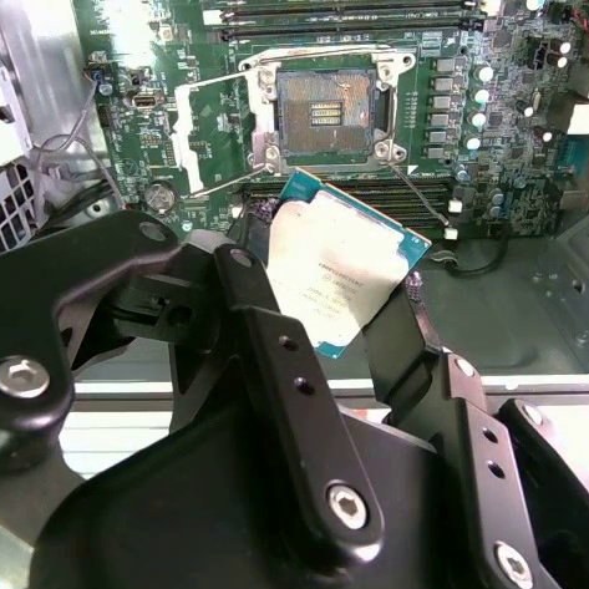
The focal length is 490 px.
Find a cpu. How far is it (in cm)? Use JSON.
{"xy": [335, 277], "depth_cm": 14.7}
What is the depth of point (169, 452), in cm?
6.7
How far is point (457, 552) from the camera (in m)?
0.071
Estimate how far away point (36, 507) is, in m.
0.061
